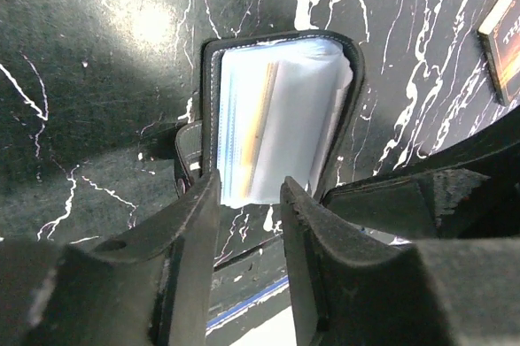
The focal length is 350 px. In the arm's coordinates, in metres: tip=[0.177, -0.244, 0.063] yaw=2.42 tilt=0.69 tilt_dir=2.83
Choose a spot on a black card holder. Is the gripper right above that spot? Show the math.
Black card holder: at (213, 51)
Going straight down, the gripper lands at: (195, 130)
Offset right in the image: about 0.012 m
Offset up in the image: about 0.041 m
Image right, in the arm's axes = (cos(yaw), sin(yaw)) = (cos(2.42), sin(2.42)) = (-0.751, 0.661)
Image up, in the arm's axes = (-sin(yaw), cos(yaw)) = (-0.661, -0.751)
Move = offset right * image right + offset up * image up = 0.012 * (-0.751, 0.661) + 0.041 * (-0.661, -0.751) = (-0.036, -0.023) m
Target = tip + move = (0.177, -0.244) + (-0.036, -0.023) = (0.141, -0.267) m
Distance to move = sqrt((-0.036)^2 + (-0.023)^2) = 0.043 m
Lined up (within 0.02 m)? 0.043 >= 0.02, so no
